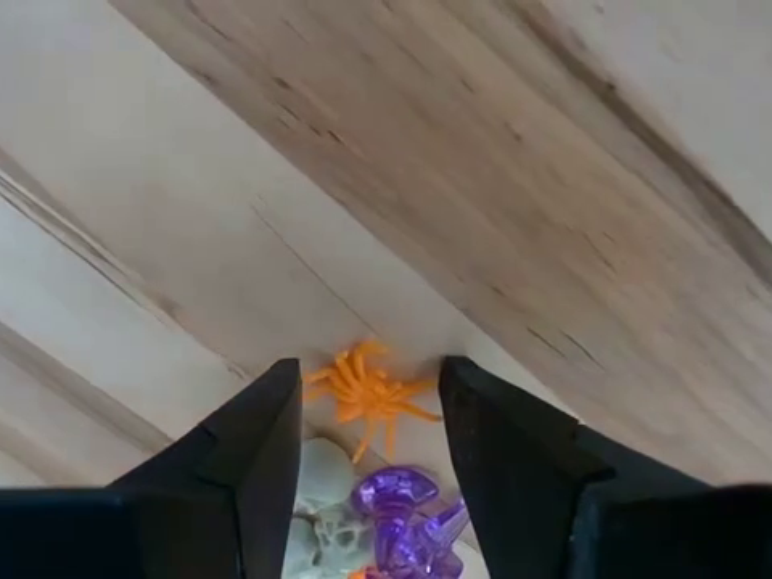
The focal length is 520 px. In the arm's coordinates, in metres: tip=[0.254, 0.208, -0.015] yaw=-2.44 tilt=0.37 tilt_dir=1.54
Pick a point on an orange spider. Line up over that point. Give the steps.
Orange spider: at (370, 394)
Spot straight below the gripper: (380, 378)
Offset right in the picture: about -0.001 m
Offset up in the picture: about 0.001 m
Picture right, in the arm's axes = (cos(yaw), sin(yaw)) = (cos(-2.44), sin(-2.44)) = (-0.764, -0.645)
Picture up, in the arm's axes = (-sin(yaw), cos(yaw)) = (0.645, -0.764)
Move = offset right * picture right + offset up * picture up = -0.001 * (-0.764, -0.645) + 0.001 * (0.645, -0.764) = (0.001, 0.000) m
New position = tip + move = (0.254, 0.208) + (0.001, 0.000) = (0.255, 0.208) m
Distance to move = sqrt(0.001^2 + 0.000^2) = 0.001 m
Lined up before moving (within 0.02 m)? 0.001 < 0.02, so yes
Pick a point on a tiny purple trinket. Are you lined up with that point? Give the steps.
Tiny purple trinket: at (415, 537)
Spot straight below the gripper: (380, 378)
Offset right in the picture: about 0.013 m
Offset up in the picture: about -0.041 m
Picture right, in the arm's axes = (cos(yaw), sin(yaw)) = (cos(-2.44), sin(-2.44)) = (-0.764, -0.645)
Picture up, in the arm's axes = (-sin(yaw), cos(yaw)) = (0.645, -0.764)
Move = offset right * picture right + offset up * picture up = 0.013 * (-0.764, -0.645) + (-0.041) * (0.645, -0.764) = (-0.036, 0.023) m
New position = tip + move = (0.254, 0.208) + (-0.036, 0.023) = (0.218, 0.231) m
Distance to move = sqrt((-0.036)^2 + 0.023^2) = 0.043 m
Lined up (within 0.02 m)? 0.043 >= 0.02, so no
